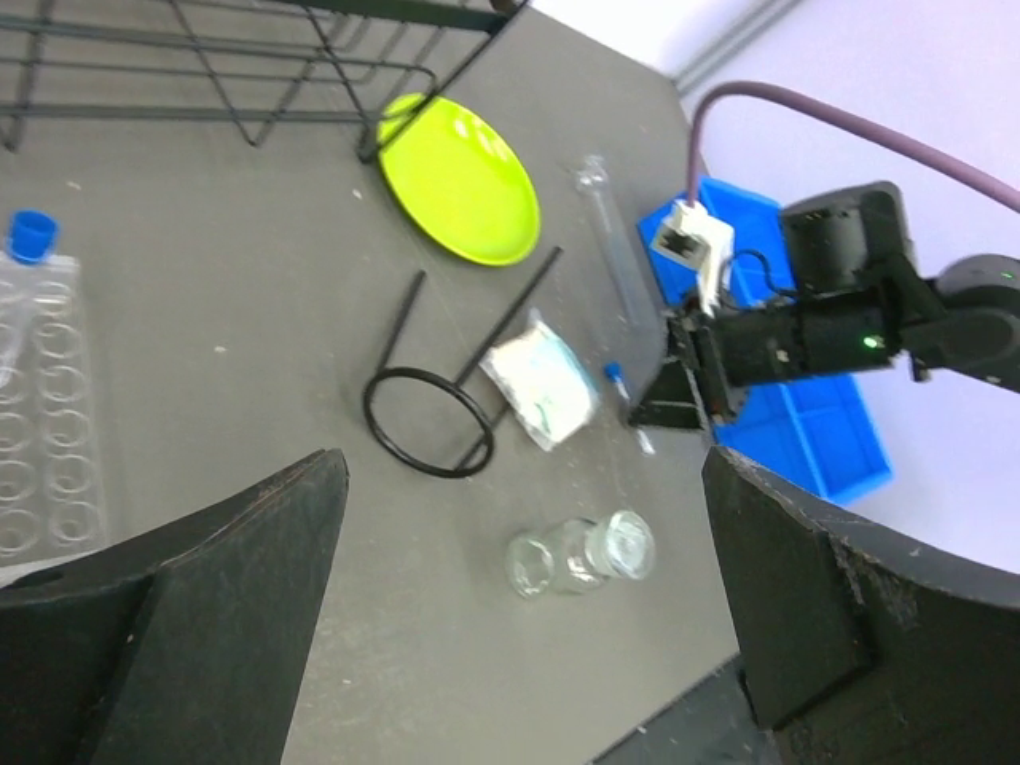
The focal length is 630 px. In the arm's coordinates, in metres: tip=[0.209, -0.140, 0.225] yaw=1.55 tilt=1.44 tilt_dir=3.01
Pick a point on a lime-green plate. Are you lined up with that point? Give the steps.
Lime-green plate: pixel (451, 171)
Going straight down, the gripper lands at: (234, 598)
Error right in the picture: about 0.086 m
Error up in the picture: about 0.340 m
Picture right, in the arm's axes = (cos(yaw), sin(yaw)) = (cos(1.55), sin(1.55)) = (0.021, 1.000)
Picture up, in the arm's axes = (-sin(yaw), cos(yaw)) = (-1.000, 0.021)
Move = error right * picture right + error up * picture up = 0.086 * (0.021, 1.000) + 0.340 * (-1.000, 0.021) = (-0.338, 0.093) m
Target = tip + move = (0.209, -0.140) + (-0.338, 0.093) = (-0.129, -0.047) m
Distance to move = sqrt((-0.338)^2 + 0.093^2) = 0.351 m
Lined up (within 0.02 m)? 0.351 >= 0.02, so no
